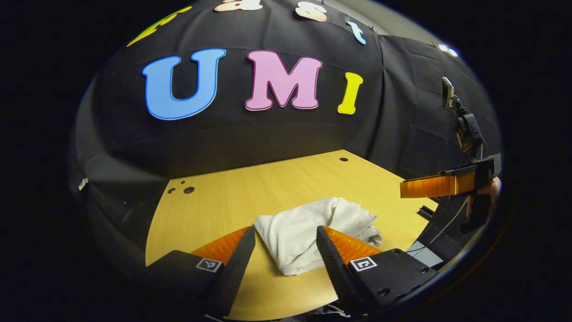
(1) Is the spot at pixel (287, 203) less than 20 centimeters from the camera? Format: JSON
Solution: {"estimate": false}
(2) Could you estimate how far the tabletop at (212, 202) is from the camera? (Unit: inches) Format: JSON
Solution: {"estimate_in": 18.6}
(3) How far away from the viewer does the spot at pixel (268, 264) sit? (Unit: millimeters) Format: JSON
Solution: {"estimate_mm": 256}
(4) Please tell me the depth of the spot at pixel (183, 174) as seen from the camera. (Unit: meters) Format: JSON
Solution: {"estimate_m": 0.582}
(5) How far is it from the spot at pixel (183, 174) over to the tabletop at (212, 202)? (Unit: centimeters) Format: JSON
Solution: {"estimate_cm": 27.0}
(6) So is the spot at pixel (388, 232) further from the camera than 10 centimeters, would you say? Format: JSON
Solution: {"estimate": true}
